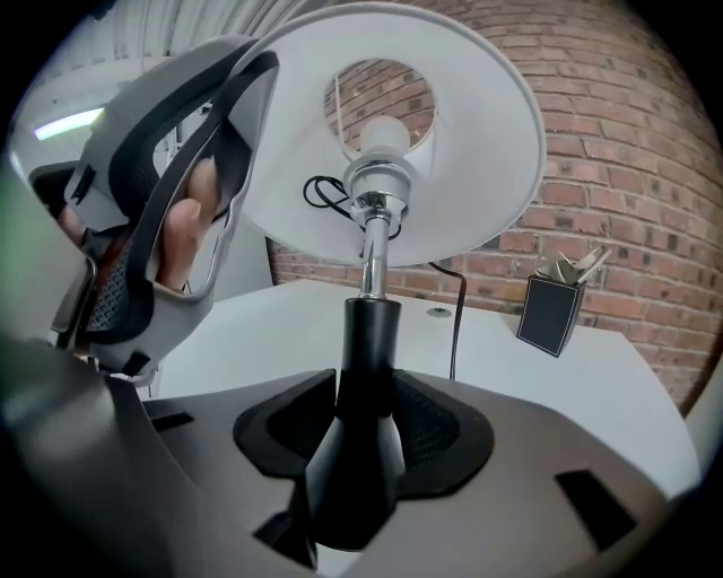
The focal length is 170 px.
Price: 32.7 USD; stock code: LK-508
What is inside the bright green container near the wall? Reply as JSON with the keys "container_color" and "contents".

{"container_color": "black, not bright green", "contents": "several thin, light-colored items sticking out of the top"}

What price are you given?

The price I am given is 32.7 USD.

Is it the spot at [285, 334] or the spot at [364, 317] that's farther from the camera?

the spot at [285, 334]

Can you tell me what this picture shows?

A lamp with a white shade is between my gripper's jaws, with a white table and a brick wall behind it.

Tell me the distance from the viewpoint to the spot at [258, 266]. Measure in centimeters.

96.8 centimeters

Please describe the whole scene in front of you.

I see a table lamp at the center, its pale shade tilted so that the bulb inside is visible. Behind it are a white tabletop with a dark container of utensil-like items and a red brick wall. On the left, a person's fingers are visible through a gray and black device.

how far away is the spot at [298, 369] from the camera in this shot
Measure in centimeters.

24.1 centimeters

Say the depth of the black stem at [367, 339]. Measure in centimeters.

9.6 centimeters

